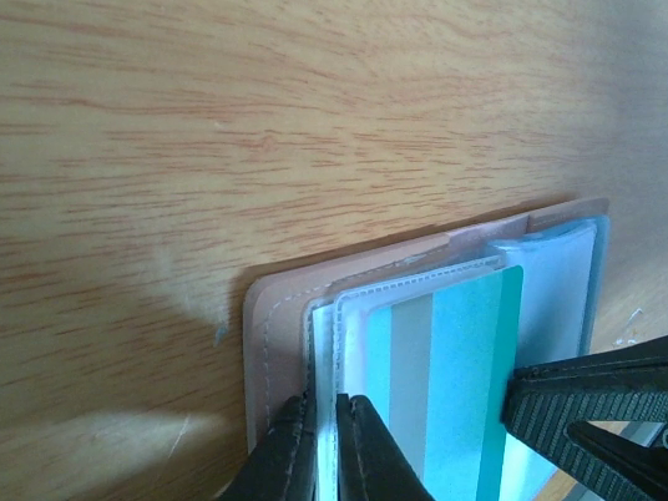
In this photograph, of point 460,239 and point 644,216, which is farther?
point 644,216

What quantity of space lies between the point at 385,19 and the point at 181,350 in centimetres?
7.3

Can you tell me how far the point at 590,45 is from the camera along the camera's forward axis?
165 mm

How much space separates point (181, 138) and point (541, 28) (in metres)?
0.117

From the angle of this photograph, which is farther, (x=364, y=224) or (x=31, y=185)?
(x=364, y=224)

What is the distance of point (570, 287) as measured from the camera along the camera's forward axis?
0.541ft

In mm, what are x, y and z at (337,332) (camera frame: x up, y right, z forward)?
(-16, 1, 95)

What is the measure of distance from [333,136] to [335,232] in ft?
0.062

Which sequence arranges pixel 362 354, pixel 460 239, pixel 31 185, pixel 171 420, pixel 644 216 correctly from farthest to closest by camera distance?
pixel 644 216 → pixel 460 239 → pixel 362 354 → pixel 171 420 → pixel 31 185

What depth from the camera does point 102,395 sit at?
71 millimetres

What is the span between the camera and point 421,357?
0.113 metres

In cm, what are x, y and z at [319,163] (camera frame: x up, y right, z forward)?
(1.6, -0.3, 9.2)

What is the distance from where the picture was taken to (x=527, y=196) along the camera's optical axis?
6.06 inches

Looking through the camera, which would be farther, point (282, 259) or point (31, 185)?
point (282, 259)

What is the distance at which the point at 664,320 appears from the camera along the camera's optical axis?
1.092 feet

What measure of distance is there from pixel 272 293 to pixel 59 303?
1.34 inches

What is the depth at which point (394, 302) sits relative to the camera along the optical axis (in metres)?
0.104

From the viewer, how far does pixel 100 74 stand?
0.205 feet

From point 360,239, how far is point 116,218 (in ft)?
0.168

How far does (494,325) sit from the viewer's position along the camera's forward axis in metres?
0.131

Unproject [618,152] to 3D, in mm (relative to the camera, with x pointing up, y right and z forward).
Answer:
(41, 119, 205)

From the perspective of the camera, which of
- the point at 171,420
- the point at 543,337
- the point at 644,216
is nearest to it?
the point at 171,420
